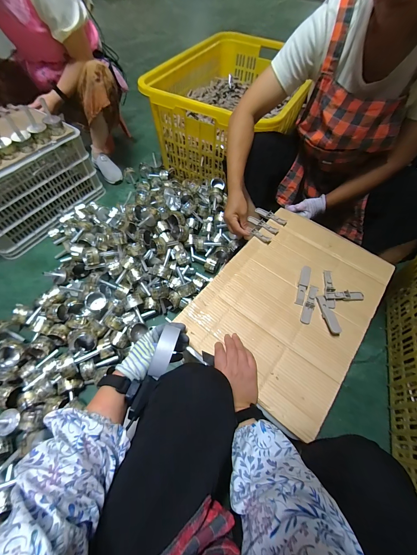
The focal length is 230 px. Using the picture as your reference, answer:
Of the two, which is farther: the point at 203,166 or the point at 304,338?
the point at 203,166

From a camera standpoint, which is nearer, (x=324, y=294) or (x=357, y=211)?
(x=324, y=294)

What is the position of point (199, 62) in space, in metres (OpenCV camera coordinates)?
(-0.046, -1.076, 1.167)

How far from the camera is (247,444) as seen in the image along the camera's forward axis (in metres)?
0.336

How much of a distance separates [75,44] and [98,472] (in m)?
1.359

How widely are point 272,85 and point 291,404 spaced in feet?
2.446

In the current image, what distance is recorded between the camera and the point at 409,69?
1.647ft

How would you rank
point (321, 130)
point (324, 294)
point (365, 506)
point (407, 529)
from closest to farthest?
point (407, 529) → point (365, 506) → point (324, 294) → point (321, 130)

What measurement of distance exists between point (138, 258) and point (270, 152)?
576 millimetres

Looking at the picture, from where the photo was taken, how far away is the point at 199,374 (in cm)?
40.1

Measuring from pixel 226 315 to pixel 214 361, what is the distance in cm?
11.8

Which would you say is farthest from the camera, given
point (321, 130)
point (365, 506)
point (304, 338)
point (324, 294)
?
point (321, 130)

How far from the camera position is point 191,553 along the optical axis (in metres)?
0.294

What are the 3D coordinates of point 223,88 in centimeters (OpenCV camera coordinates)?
(8.3, -108.2, 133.4)

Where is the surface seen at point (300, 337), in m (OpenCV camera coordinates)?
(0.203, 0.135, 0.504)

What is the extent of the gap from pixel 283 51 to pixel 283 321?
65.6cm

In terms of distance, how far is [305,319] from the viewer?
1.735ft

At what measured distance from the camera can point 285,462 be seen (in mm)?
311

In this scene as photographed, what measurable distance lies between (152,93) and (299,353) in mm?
1016

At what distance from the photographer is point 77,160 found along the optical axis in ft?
3.115

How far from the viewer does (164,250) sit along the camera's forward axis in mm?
852

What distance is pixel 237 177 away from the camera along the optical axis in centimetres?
63.3
